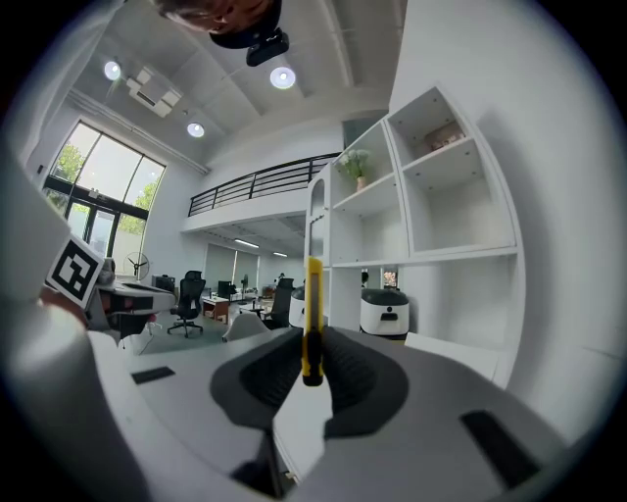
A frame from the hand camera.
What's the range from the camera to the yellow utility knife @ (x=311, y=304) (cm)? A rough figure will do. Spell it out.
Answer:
eleven centimetres
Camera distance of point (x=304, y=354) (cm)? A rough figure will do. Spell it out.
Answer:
ten centimetres
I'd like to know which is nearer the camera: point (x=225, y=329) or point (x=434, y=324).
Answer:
point (x=434, y=324)
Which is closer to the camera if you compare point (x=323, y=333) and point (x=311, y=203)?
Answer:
point (x=323, y=333)
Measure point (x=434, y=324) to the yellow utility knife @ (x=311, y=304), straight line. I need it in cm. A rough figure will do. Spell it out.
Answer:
one hundred twenty-nine centimetres
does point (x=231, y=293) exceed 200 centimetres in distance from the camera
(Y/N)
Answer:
Y
